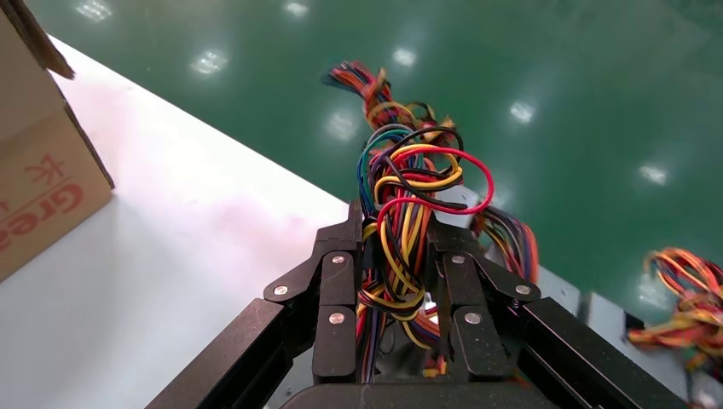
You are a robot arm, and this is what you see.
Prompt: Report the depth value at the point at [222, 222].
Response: 0.432m

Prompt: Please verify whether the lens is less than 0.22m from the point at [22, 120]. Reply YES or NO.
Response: NO

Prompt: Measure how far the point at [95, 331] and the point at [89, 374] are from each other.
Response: 0.038m

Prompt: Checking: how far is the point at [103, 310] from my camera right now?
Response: 0.362m

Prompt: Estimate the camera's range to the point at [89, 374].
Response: 0.333m

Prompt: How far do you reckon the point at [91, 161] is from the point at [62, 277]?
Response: 0.120m

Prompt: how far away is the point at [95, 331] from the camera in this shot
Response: 0.351m

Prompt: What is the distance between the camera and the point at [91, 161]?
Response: 0.368m

